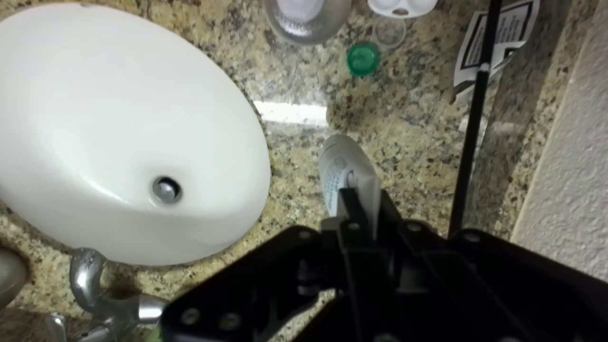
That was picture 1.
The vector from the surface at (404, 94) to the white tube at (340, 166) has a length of 212 mm.
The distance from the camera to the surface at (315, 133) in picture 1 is 388 mm.
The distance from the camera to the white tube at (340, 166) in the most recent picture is 181 mm.
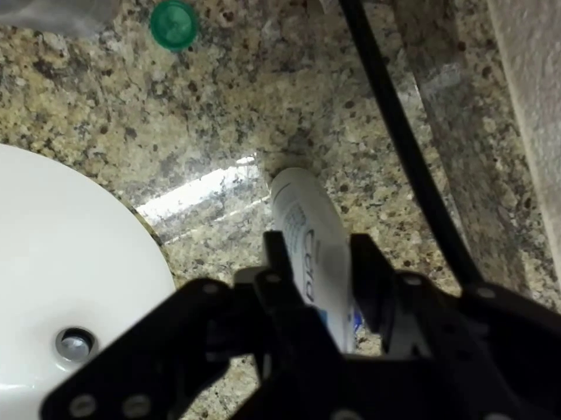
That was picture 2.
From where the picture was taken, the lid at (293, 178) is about 295 mm away.
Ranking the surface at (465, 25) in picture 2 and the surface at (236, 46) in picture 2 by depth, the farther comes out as the surface at (236, 46) in picture 2.
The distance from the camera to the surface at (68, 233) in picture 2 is 326 mm.
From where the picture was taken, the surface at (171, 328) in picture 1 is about 78 mm away.
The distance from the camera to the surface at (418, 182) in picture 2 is 167 mm.
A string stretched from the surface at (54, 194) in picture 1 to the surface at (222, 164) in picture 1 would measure 255 mm.
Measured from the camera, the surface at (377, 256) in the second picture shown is 151 mm away.
